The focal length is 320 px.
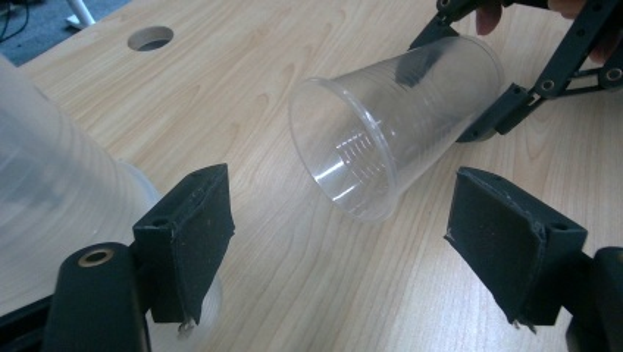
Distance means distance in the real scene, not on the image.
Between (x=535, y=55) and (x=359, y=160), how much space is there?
27.0cm

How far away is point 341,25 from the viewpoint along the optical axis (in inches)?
14.02

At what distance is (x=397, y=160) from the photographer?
120 millimetres

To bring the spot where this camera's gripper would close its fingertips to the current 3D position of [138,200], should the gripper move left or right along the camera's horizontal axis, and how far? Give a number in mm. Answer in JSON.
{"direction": "left", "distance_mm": 72}

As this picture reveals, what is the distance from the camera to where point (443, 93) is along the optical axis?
141 millimetres

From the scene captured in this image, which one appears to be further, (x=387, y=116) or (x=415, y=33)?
(x=415, y=33)

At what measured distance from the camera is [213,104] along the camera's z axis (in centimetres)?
28.4

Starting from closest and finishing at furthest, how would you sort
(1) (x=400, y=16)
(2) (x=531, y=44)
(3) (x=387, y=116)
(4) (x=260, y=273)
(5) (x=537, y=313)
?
1. (5) (x=537, y=313)
2. (3) (x=387, y=116)
3. (4) (x=260, y=273)
4. (2) (x=531, y=44)
5. (1) (x=400, y=16)

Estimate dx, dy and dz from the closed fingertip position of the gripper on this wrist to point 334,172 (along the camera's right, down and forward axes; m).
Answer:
(0.003, -0.010, 0.058)

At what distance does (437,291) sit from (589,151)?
0.17 m

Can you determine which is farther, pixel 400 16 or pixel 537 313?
pixel 400 16

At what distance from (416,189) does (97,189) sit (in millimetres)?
190

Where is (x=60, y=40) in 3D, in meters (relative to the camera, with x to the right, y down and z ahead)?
(-1.141, -0.622, 1.441)

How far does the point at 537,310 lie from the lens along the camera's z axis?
2.81 inches

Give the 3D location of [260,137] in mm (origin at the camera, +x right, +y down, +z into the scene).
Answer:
(-41, -32, 260)

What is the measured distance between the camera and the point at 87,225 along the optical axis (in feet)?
0.30

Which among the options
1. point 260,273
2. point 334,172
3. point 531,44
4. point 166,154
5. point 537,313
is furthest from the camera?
point 531,44

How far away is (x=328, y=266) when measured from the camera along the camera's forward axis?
195 mm

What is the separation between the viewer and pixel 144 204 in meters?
0.12

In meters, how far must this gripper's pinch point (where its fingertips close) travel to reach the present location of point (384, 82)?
0.05

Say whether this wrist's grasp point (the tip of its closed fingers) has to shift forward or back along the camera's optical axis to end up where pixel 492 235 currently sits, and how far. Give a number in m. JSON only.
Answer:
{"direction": "back", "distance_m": 0.032}

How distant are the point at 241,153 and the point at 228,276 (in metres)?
0.10

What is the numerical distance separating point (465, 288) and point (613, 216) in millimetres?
119

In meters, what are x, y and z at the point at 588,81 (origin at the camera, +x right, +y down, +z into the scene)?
(0.127, -0.044, 0.146)

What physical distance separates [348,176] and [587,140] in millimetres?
213

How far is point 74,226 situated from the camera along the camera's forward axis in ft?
0.29

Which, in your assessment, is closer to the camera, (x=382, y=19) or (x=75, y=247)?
(x=75, y=247)
